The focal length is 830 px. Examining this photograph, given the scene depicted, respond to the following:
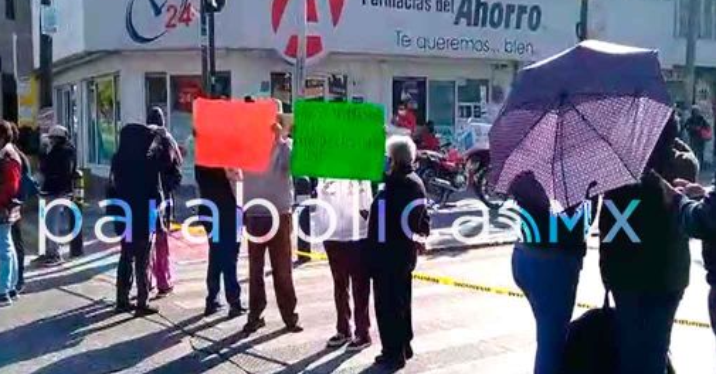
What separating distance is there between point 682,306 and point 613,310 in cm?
420

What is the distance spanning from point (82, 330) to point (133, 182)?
1463 mm

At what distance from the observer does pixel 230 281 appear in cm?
778

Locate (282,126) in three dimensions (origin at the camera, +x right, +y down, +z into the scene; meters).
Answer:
(-0.65, -0.52, 7.17)

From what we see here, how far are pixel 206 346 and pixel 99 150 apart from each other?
16.6 metres

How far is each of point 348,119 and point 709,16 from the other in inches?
1073

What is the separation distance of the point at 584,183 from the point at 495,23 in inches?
739

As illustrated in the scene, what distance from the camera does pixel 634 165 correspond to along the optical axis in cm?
384

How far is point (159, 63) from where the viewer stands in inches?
766

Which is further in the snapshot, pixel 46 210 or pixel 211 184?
pixel 46 210

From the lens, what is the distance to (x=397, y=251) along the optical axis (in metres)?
6.15

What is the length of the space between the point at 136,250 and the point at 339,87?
43.1ft

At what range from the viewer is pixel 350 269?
6787 millimetres

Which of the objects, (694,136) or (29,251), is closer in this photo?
(29,251)

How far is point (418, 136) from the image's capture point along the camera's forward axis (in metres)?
17.4

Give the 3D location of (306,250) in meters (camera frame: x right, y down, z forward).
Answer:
(-0.68, 0.84, 11.11)

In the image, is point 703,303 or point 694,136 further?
point 694,136

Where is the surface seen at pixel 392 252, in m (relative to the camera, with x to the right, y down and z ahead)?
(0.25, 0.49, 6.15)

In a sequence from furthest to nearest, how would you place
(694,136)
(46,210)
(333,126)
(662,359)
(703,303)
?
(694,136)
(46,210)
(703,303)
(333,126)
(662,359)

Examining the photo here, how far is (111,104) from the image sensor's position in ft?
69.2

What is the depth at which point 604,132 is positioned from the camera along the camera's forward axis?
398cm

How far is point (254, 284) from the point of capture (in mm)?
7197

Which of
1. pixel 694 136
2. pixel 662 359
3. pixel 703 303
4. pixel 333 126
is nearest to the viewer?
pixel 662 359
